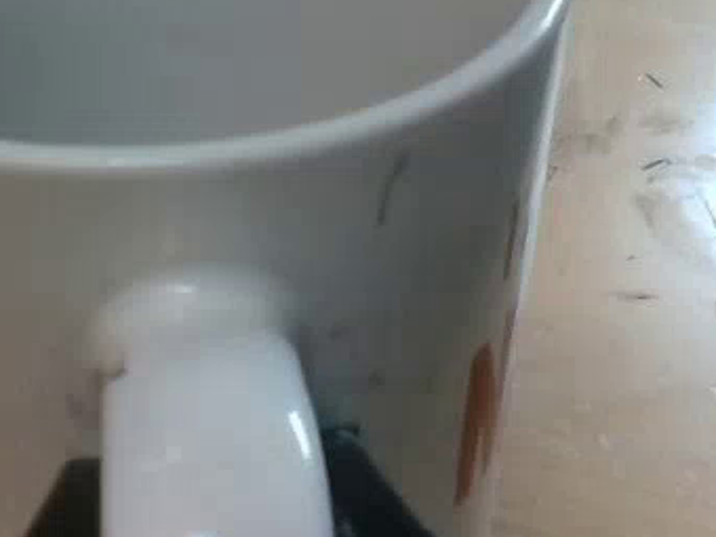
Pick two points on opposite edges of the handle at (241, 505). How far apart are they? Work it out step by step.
True size ≈ 1.6 cm
Edges: (99, 523), (329, 495)
Size in pixels = sqrt((329 - 99)^2 + (523 - 495)^2) = 232 px
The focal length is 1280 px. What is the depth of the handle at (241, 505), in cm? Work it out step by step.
Distance from the camera = focal length * true size / size in pixels = 1280 * 1.6 / 232 = 8.8 cm
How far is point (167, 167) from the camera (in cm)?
10.3
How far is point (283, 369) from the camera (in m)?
0.098
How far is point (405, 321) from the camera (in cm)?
12.1
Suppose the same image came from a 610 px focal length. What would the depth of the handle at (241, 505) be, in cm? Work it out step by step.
Distance from the camera = focal length * true size / size in pixels = 610 * 1.6 / 232 = 4.2 cm
